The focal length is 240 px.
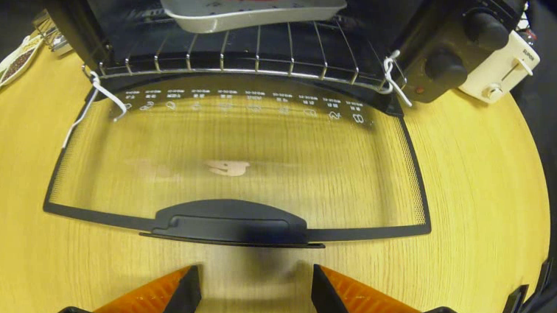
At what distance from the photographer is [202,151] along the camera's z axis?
16.3 cm

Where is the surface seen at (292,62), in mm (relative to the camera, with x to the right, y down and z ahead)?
(11, -83, 168)

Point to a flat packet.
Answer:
[12,66]

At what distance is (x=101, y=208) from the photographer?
13.1 centimetres

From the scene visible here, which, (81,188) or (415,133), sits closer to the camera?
(81,188)

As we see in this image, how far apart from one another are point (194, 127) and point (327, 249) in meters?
0.141

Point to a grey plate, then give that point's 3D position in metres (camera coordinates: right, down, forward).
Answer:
(247,1), at (-0.023, -0.160, 0.166)

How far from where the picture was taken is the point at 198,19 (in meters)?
0.129

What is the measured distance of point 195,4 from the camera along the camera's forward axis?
0.158 meters

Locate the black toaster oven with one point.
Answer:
[450,46]

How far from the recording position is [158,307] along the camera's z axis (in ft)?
0.269

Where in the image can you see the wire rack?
(240, 57)

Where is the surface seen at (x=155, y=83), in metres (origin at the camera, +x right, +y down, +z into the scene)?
(-0.115, -0.083, 0.196)

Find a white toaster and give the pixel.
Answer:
(502, 71)

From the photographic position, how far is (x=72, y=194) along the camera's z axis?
0.131 meters

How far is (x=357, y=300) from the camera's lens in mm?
97

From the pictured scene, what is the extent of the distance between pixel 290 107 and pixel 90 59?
184mm

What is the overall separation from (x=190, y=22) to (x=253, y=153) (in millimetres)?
120

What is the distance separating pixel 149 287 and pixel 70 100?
0.759 ft

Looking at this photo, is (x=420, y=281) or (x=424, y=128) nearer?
(x=420, y=281)

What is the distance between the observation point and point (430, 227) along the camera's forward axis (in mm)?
161
